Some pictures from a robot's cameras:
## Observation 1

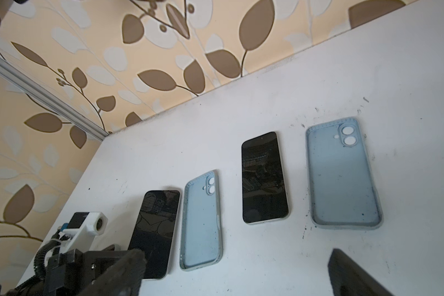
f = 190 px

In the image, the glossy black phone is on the left.
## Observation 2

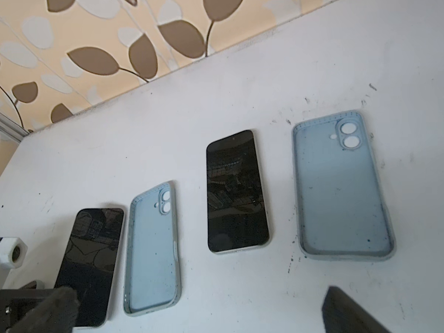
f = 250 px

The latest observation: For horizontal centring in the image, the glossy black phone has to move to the right.
